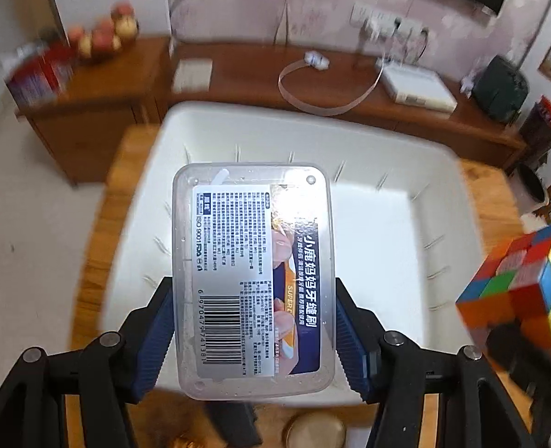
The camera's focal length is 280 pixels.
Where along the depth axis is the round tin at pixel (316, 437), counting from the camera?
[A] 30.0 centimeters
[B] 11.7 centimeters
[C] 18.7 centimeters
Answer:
[C] 18.7 centimeters
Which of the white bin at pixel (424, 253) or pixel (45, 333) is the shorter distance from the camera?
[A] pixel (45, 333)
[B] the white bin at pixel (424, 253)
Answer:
[B] the white bin at pixel (424, 253)
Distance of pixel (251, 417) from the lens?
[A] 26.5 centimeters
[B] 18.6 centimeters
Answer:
[B] 18.6 centimeters
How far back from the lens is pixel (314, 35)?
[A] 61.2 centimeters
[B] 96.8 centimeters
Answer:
[B] 96.8 centimeters
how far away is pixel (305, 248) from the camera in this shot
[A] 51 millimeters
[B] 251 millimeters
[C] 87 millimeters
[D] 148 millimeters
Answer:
[C] 87 millimeters
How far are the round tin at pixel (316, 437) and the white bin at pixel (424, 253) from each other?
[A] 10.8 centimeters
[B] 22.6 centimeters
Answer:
[B] 22.6 centimeters
